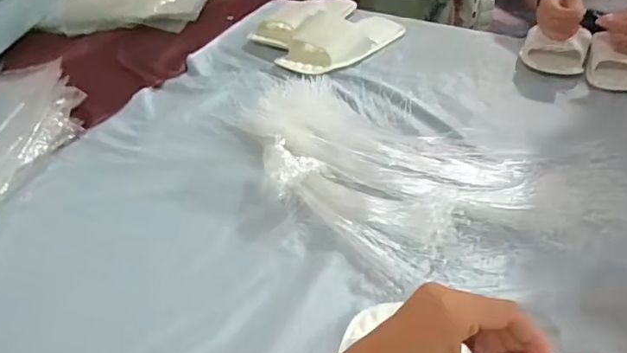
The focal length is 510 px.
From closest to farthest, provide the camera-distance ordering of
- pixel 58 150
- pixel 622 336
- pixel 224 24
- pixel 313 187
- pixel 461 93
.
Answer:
pixel 622 336 < pixel 313 187 < pixel 58 150 < pixel 461 93 < pixel 224 24

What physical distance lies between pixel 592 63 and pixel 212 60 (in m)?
0.599

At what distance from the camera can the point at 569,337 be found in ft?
1.449

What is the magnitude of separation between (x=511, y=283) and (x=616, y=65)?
0.469 m

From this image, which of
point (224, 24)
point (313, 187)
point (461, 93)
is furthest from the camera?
point (224, 24)

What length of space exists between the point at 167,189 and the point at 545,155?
1.446 feet

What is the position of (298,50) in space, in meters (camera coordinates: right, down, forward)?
(-0.025, -0.209, 0.853)

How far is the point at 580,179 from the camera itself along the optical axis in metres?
0.558

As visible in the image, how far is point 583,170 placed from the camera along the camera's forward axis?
1.886 feet

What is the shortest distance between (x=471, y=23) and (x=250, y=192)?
3.145ft

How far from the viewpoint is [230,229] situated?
54.7cm

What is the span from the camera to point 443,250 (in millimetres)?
504

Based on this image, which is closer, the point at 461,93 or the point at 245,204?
the point at 245,204

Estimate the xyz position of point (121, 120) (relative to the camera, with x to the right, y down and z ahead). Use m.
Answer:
(-0.271, -0.079, 0.725)

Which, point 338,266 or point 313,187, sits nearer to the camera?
point 338,266

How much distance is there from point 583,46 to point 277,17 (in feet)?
1.687

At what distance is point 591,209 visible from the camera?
0.534 metres

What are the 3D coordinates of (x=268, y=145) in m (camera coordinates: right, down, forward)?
(-0.051, -0.035, 0.582)

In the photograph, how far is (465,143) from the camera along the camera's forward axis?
0.636 m

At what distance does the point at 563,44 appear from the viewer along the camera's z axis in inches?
31.19

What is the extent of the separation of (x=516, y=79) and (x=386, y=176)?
35.5 cm

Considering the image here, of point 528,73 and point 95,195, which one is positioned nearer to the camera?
point 95,195

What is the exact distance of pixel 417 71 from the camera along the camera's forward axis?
800 mm
